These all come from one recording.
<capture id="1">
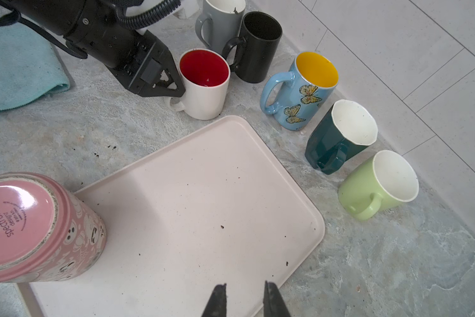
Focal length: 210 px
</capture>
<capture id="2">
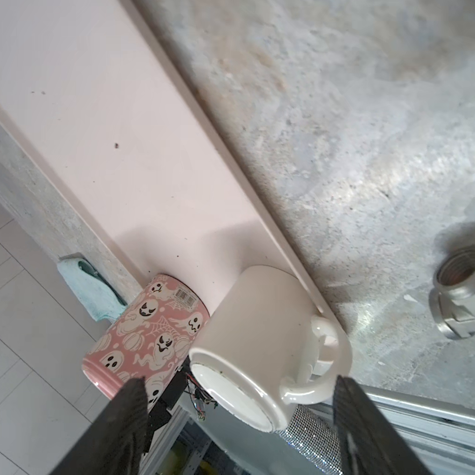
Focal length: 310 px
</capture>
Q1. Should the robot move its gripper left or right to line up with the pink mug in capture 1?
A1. left

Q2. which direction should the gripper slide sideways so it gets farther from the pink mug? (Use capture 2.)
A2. right

